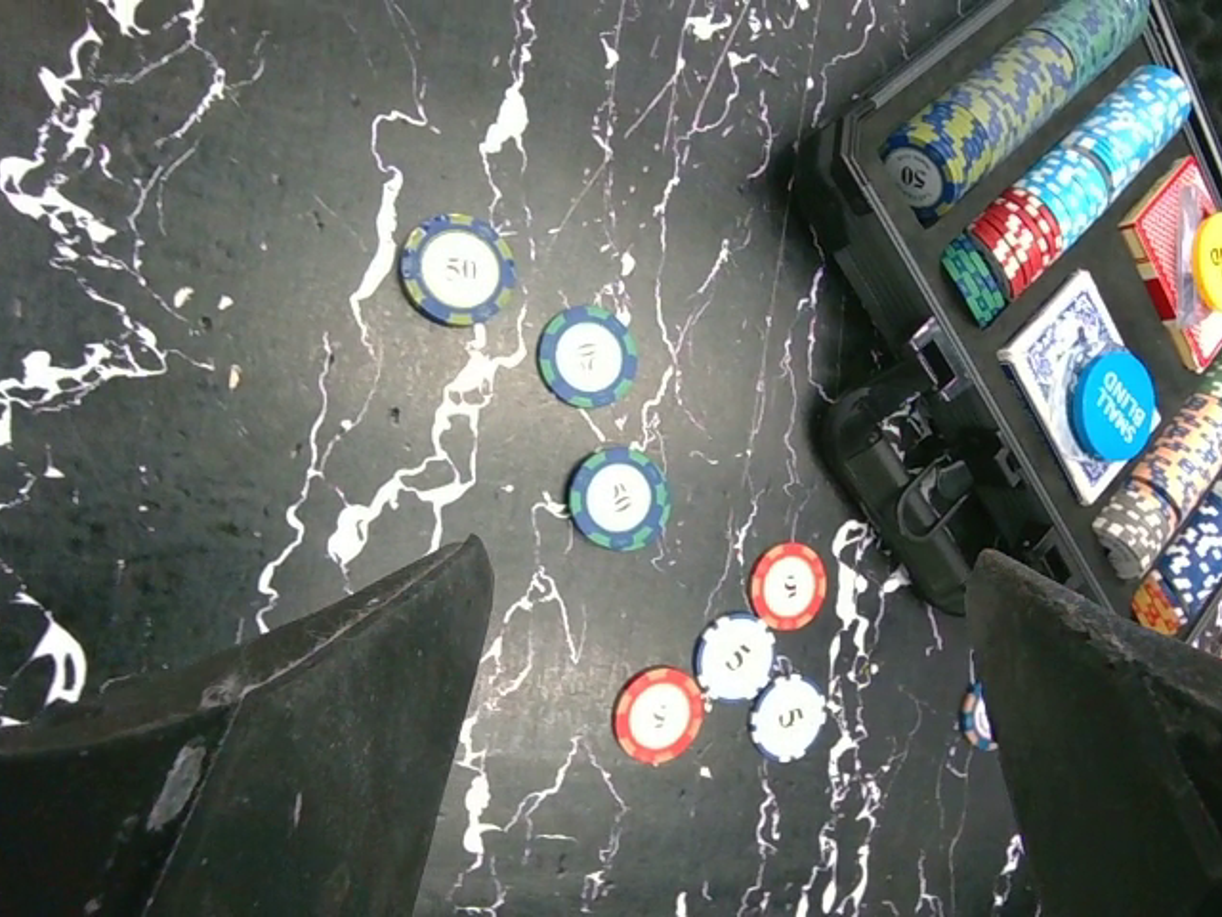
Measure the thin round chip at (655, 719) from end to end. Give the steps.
True size ≈ 3.9 cm
Opposite edges: (636, 759), (679, 671)
Size in pixels = √((679 − 636)² + (759 − 671)²) = 98 px
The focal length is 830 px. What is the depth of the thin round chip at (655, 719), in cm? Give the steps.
Depth = focal length × true size / size in pixels = 830 × 3.9 / 98 = 33.0 cm
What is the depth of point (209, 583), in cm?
26.7
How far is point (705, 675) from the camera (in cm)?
35.4
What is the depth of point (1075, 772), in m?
0.10
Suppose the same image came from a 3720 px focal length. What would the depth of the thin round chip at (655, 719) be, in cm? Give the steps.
Depth = focal length × true size / size in pixels = 3720 × 3.9 / 98 = 148.0 cm
